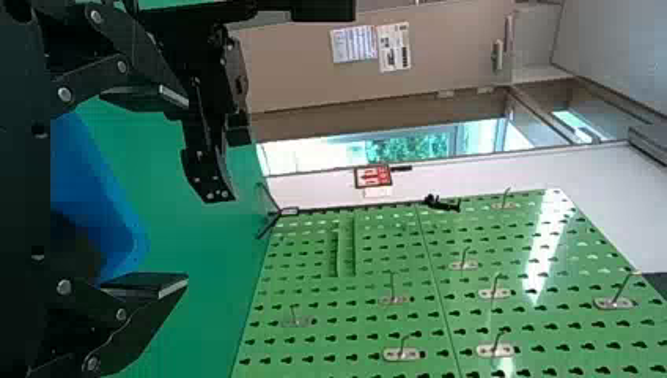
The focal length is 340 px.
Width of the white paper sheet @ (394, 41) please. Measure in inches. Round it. Around 8 inches across.
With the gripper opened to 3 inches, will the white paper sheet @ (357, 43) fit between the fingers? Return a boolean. False
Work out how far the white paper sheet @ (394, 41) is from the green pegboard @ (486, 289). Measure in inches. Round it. They're about 74 inches apart.
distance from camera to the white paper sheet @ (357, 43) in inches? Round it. 89 inches or so.
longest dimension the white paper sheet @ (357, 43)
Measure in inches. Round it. 12 inches or so.
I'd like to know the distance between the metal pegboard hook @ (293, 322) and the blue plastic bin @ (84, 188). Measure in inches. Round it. approx 25 inches
